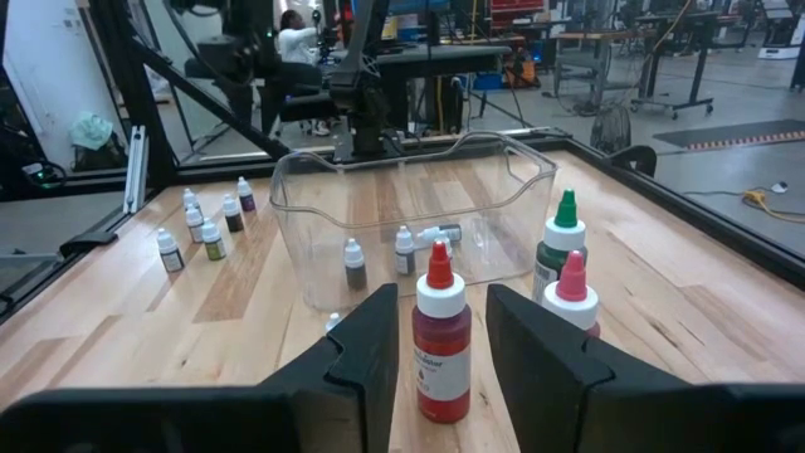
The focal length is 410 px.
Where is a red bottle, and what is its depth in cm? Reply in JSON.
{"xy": [442, 337], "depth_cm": 22.5}
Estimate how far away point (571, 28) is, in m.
3.331
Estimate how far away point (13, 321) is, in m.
0.384
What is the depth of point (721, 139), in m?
2.889
